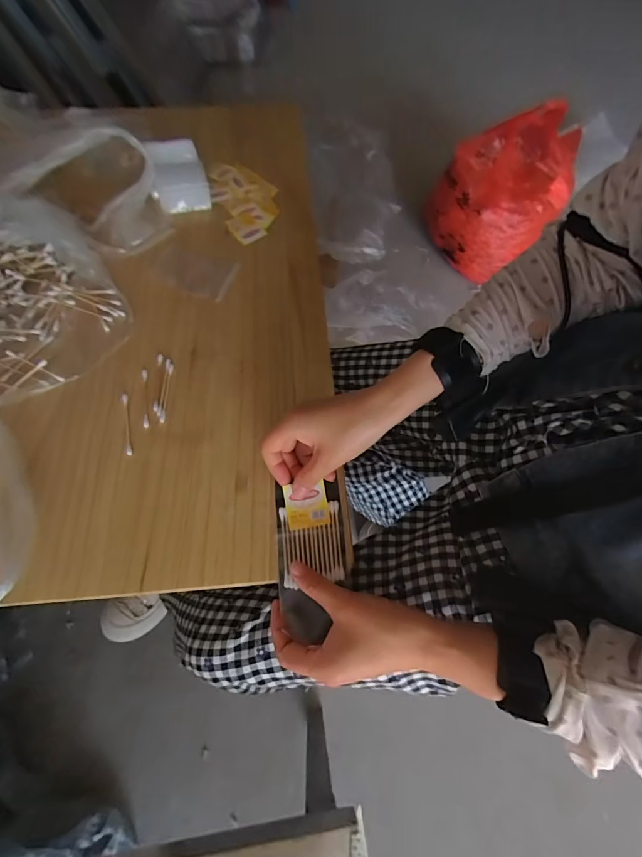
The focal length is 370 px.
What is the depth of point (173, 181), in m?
0.493
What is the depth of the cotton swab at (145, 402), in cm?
39.7
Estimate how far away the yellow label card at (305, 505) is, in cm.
35.2
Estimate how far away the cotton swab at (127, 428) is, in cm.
38.3
